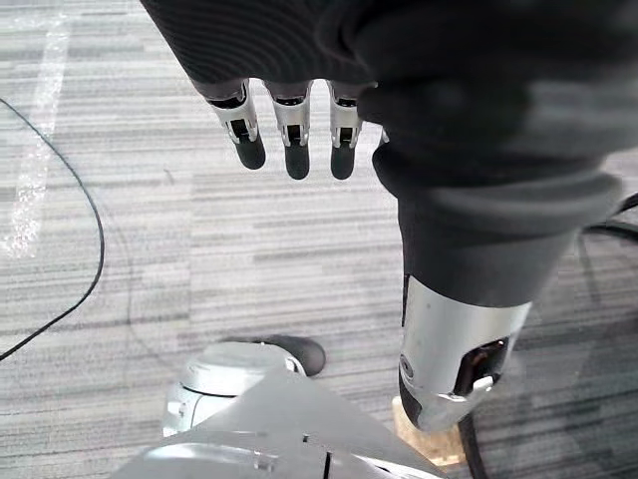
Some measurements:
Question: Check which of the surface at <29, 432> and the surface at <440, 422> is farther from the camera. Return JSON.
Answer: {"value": "surface at <29, 432>"}

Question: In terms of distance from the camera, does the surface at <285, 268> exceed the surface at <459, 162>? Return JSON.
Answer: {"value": true}

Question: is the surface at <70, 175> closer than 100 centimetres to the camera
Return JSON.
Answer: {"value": true}

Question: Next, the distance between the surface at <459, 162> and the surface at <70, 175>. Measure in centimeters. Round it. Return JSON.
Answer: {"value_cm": 78}

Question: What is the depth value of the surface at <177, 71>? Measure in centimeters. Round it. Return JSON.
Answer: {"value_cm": 71}

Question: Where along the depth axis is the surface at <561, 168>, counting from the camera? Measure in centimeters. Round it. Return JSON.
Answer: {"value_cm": 6}

